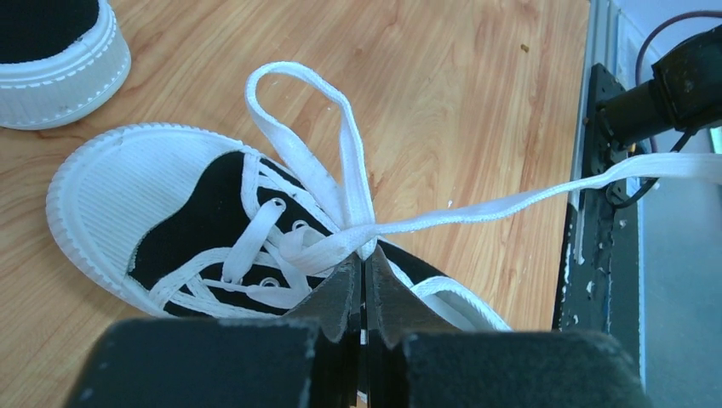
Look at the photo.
- How far off are the gripper fingertips from the shoe located at column 64, row 47?
[A] 0.034 m [B] 0.146 m [C] 0.016 m [D] 0.070 m
- B
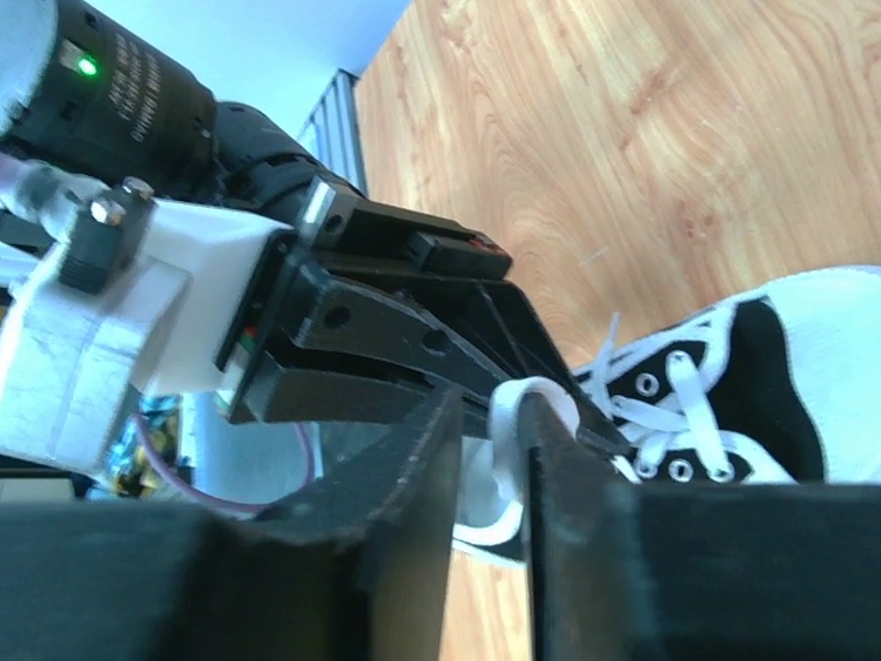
- How far off are the gripper fingertips from the shoe located at column 816, row 382?
[A] 0.073 m [B] 0.120 m
- B
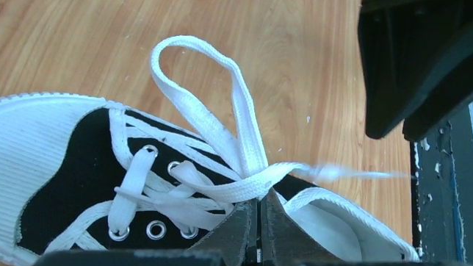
- How far off are the gripper fingertips from the shoe located at column 78, row 174?
[A] 0.276 m [B] 0.153 m [C] 0.084 m
- C
